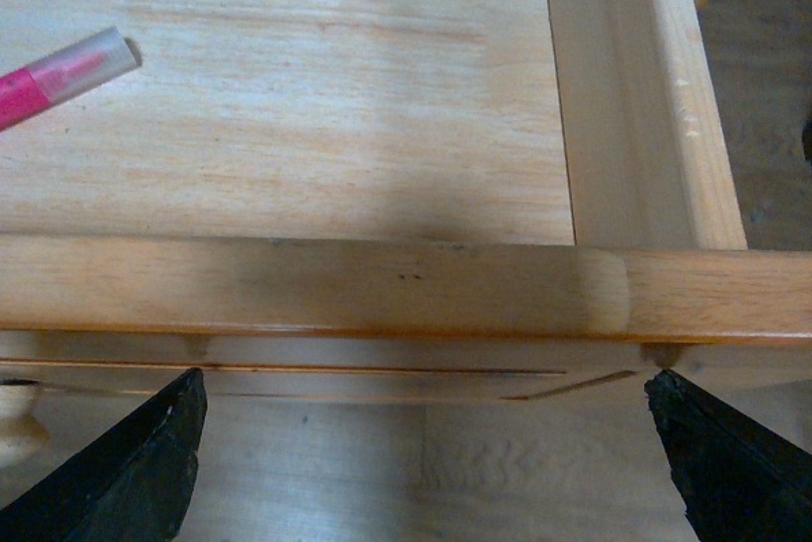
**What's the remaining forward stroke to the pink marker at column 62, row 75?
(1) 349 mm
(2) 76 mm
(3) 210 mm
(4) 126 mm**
4

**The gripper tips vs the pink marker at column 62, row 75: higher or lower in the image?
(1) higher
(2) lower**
2

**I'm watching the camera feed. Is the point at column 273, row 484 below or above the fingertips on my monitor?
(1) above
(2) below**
2

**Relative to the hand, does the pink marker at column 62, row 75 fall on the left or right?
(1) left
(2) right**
1

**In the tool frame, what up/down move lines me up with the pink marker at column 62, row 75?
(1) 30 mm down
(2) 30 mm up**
2

